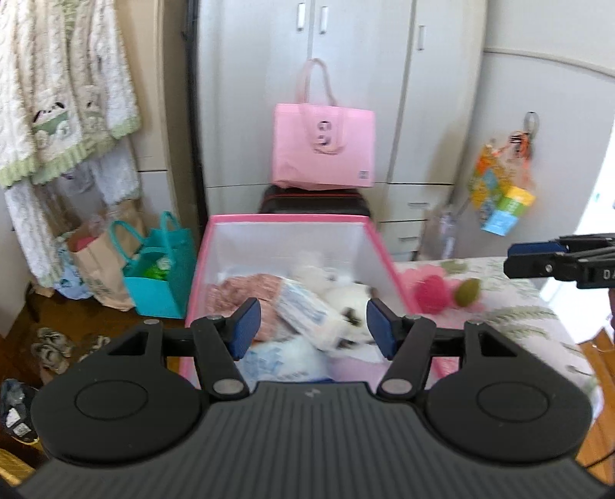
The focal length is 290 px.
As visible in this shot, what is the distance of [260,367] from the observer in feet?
0.868

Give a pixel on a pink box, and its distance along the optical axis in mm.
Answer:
[288,219], 366 mm

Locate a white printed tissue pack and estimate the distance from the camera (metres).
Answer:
(303, 307), 0.302 metres

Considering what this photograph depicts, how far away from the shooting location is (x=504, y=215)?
766 millimetres

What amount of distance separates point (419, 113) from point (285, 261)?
34.12 inches

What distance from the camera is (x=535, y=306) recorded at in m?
0.401

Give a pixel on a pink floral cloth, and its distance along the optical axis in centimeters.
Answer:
[238, 291], 31.1 centimeters

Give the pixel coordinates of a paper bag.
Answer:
[92,268]

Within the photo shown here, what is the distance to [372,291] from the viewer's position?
0.319 m

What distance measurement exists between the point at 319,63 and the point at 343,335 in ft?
2.722

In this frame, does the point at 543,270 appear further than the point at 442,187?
No

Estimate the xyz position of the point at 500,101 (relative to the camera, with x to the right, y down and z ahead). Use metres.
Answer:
(0.725, -0.514, 0.822)

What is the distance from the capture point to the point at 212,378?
0.207 feet

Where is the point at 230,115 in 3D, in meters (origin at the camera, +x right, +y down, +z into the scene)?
(-0.260, -0.393, 0.849)

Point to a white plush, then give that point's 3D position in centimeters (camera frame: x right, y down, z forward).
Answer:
[346,303], at (3.9, 7.2, 30.1)

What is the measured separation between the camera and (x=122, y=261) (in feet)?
2.778

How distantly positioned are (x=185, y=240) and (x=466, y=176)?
116.2 centimetres

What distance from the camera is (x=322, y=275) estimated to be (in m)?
0.338

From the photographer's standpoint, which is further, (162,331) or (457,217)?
(457,217)

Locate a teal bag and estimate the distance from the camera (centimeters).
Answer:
(161, 280), 77.5 centimeters

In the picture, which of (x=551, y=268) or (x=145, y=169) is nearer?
(x=551, y=268)

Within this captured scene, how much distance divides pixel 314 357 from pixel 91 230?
3.241ft

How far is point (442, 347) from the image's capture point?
0.290 feet
